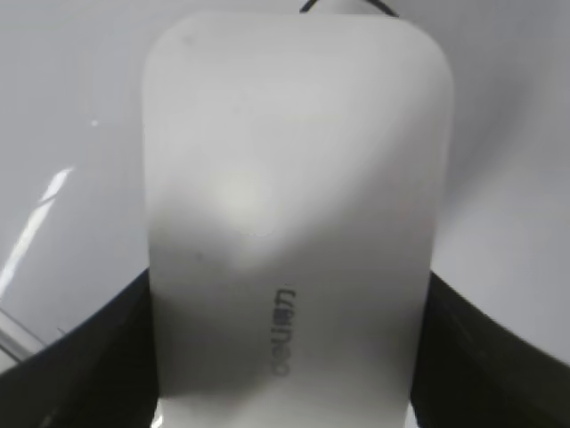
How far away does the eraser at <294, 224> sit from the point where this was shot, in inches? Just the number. 3.5
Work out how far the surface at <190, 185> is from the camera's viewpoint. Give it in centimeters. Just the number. 8.9
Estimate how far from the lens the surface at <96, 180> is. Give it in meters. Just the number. 0.260
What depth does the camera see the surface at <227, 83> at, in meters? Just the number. 0.085
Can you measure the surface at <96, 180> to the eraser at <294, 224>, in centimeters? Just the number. 20.6
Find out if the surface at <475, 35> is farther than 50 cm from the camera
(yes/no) No.
